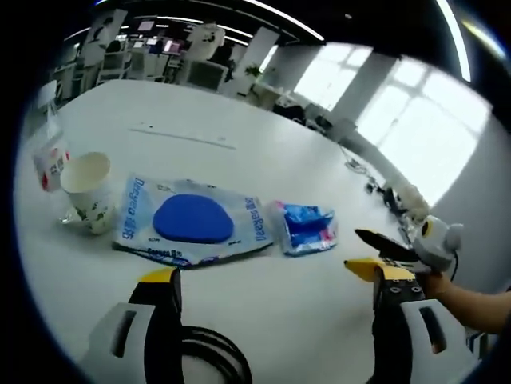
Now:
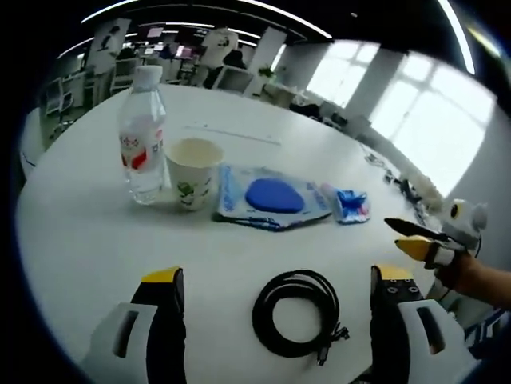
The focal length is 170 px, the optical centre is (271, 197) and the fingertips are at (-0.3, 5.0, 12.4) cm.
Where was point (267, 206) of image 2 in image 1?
[176, 235]
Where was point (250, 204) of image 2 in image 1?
[156, 230]
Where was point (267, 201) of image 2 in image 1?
[177, 227]
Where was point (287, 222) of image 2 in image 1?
[198, 257]
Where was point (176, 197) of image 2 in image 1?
[80, 219]
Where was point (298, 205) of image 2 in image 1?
[223, 232]
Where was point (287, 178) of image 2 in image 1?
[219, 193]
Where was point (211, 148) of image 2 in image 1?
[104, 163]
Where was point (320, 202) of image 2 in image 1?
[258, 228]
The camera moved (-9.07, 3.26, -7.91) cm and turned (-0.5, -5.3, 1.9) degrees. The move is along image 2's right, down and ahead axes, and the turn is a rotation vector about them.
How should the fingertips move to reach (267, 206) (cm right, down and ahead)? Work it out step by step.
In image 1: (176, 235)
Lens distortion: too large to triangulate
Depth ≈ 26.7 cm
Right of the camera = (x − centre x) × depth / focal length = (267 − 271) × 26.7 / 170 = -0.6 cm
Down from the camera = (y − centre y) × depth / focal length = (206 − 197) × 26.7 / 170 = 1.4 cm
From the fingertips = (right, down, depth) − fingertips = (-0.6, 1.4, 26.7) − (-0.3, 5.0, 12.4) = (-0.3, -3.6, 14.3) cm
Would the fingertips close on that exact spot? no
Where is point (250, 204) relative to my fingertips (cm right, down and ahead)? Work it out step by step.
In image 1: (156, 230)
Lens distortion: too large to triangulate
Depth ≈ 26.3 cm
Right of the camera ≈ -3.4 cm
Down from the camera ≈ 1.1 cm
From the fingertips = (right, down, depth) − fingertips = (-3.4, 1.1, 26.3) − (-0.3, 5.0, 12.4) = (-3.1, -3.9, 13.9) cm
Would the fingertips close on that exact spot? no
